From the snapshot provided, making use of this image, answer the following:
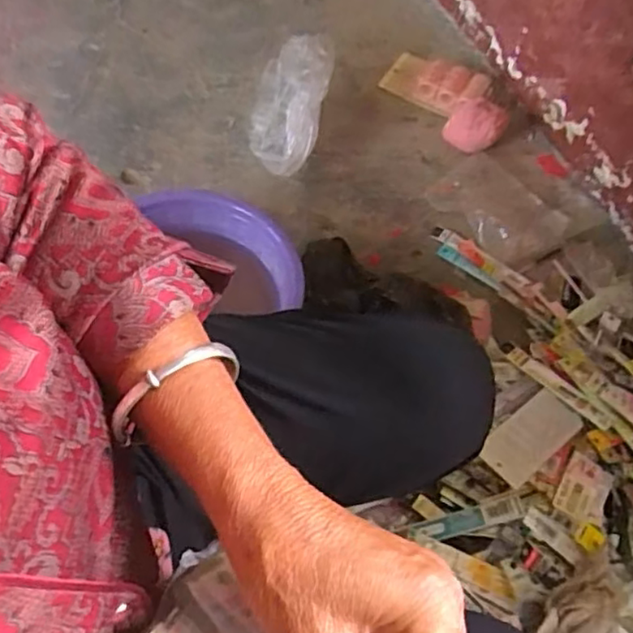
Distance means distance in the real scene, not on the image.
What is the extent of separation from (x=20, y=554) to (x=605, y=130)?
105.6cm

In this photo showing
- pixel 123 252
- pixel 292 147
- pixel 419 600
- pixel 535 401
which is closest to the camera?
pixel 419 600

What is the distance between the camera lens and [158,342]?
0.262 meters

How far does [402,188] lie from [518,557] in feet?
1.926

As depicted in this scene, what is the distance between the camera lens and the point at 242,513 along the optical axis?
23.0cm

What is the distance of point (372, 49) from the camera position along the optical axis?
120.1cm

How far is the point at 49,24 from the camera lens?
1.161m

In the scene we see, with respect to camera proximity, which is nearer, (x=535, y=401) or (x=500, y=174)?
(x=535, y=401)

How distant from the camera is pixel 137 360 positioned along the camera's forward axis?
260 mm

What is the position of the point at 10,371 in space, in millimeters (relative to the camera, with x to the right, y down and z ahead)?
(-102, 18, 207)

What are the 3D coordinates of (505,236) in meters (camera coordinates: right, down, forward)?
(0.287, -0.121, 0.981)

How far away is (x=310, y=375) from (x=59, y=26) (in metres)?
1.070

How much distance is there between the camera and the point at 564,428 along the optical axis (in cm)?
80.5

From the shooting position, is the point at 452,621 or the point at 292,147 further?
the point at 292,147

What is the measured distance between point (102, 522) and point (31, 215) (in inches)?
5.25

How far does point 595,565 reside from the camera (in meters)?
0.693

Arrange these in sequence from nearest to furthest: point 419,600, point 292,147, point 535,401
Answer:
point 419,600, point 535,401, point 292,147

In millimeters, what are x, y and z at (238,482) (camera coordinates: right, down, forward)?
(-29, 62, 235)

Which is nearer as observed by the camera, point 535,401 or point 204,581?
point 204,581

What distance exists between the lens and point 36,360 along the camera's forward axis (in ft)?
0.719

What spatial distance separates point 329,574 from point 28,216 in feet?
0.630

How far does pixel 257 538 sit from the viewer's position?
22.4 cm

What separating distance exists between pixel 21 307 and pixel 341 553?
0.142 metres
